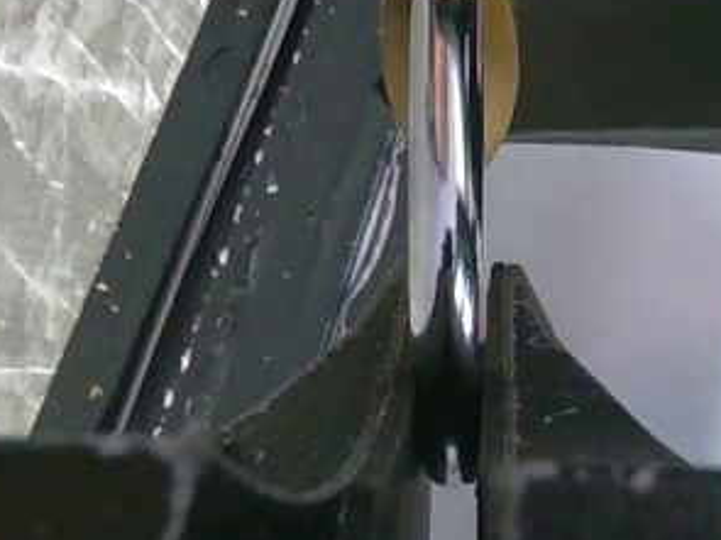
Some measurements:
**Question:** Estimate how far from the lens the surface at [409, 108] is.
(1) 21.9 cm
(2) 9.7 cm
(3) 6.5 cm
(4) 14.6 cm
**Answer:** 2

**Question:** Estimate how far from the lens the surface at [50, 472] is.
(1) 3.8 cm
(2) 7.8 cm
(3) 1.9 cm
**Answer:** 1

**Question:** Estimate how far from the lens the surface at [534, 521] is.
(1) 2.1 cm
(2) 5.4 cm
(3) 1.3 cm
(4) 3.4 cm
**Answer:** 4

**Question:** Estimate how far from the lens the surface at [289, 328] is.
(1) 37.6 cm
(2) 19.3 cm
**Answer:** 1

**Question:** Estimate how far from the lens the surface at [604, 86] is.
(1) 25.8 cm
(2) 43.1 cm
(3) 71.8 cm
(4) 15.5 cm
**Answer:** 4

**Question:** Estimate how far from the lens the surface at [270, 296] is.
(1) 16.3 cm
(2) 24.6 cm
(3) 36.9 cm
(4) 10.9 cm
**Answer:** 3

